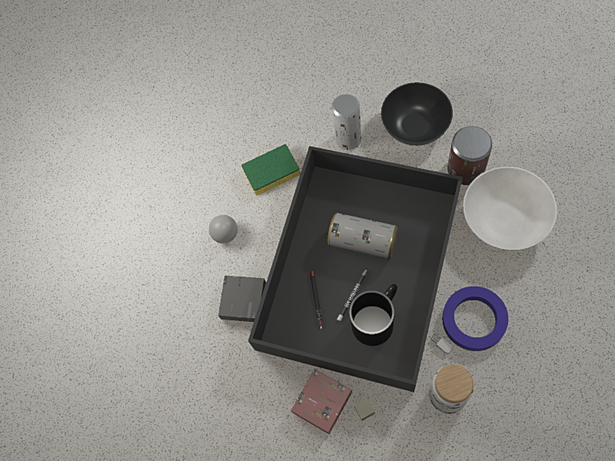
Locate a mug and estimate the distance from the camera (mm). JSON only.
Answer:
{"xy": [373, 316], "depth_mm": 1312}

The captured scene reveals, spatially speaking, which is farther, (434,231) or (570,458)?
(434,231)

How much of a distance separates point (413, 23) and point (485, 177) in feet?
1.390

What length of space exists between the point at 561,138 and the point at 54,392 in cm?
110.0

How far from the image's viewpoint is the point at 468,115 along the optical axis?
1459mm

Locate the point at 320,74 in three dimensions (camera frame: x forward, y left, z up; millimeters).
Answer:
(1532, -27, 337)

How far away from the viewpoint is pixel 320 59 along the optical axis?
154.8cm

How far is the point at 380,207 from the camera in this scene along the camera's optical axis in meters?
1.398

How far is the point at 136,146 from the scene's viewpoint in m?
1.510

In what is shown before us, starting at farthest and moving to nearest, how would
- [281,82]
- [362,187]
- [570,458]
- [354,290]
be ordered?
1. [281,82]
2. [362,187]
3. [354,290]
4. [570,458]

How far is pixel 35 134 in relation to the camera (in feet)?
5.073

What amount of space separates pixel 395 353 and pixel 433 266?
7.24 inches

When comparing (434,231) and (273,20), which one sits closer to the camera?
(434,231)

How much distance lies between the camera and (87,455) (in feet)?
4.180

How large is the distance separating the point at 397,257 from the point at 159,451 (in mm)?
562

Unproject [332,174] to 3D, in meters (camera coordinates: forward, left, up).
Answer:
(1.436, -0.051, 0.114)

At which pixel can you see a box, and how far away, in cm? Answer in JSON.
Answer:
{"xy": [321, 401], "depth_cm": 124.1}

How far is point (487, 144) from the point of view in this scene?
130.7 cm

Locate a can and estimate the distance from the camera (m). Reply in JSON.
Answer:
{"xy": [362, 236], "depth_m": 1.310}

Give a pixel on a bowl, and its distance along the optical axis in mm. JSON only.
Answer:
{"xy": [417, 114], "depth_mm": 1468}

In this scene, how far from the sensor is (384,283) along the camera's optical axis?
1.337m
